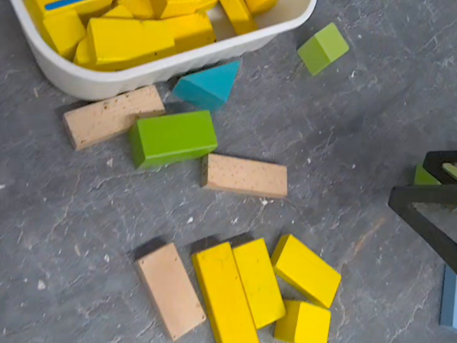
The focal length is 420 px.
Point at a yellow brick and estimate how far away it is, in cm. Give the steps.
Position in the image: (303, 327)
Edges: (282, 317), (328, 332)
Apparent span = sqrt((328 - 282)**2 + (332 - 317)**2) = 48 px
Physical span ~ 3.6 cm
Depth = focal length * physical span / apparent span = 420 * 3.6 / 48 = 31.5 cm
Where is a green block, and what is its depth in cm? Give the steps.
Position in the image: (173, 138)
Edges: (131, 144), (215, 133)
Apparent span = sqrt((215 - 131)**2 + (144 - 133)**2) = 85 px
Physical span ~ 6.5 cm
Depth = focal length * physical span / apparent span = 420 * 6.5 / 85 = 32.1 cm
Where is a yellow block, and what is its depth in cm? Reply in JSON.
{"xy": [227, 309], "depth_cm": 31.6}
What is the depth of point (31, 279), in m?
0.28
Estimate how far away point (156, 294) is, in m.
0.30
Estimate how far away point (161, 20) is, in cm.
33.1
